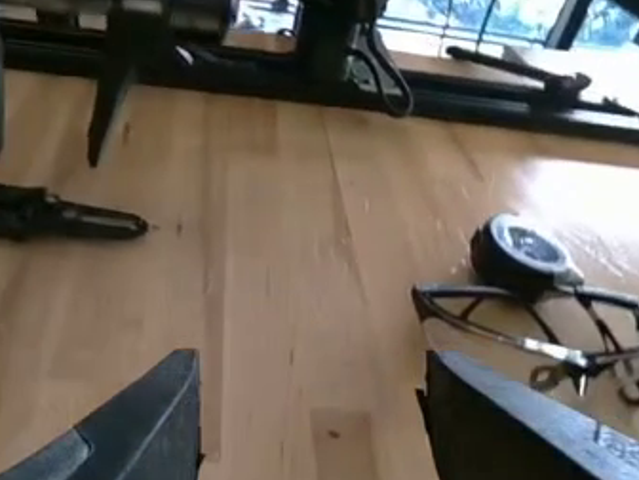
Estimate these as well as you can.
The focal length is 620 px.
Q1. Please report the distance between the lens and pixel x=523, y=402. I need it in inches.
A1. Around 3.3 inches.

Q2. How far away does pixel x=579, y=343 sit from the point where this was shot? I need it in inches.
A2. It's about 15.3 inches away.

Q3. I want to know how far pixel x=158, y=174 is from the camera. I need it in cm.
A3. It's about 45.0 centimetres away.

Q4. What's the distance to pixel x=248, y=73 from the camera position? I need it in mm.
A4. 580 millimetres, roughly.

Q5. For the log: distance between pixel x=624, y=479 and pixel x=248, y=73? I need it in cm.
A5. Straight line: 55.5 centimetres.

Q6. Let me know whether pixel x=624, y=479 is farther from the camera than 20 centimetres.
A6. Nope

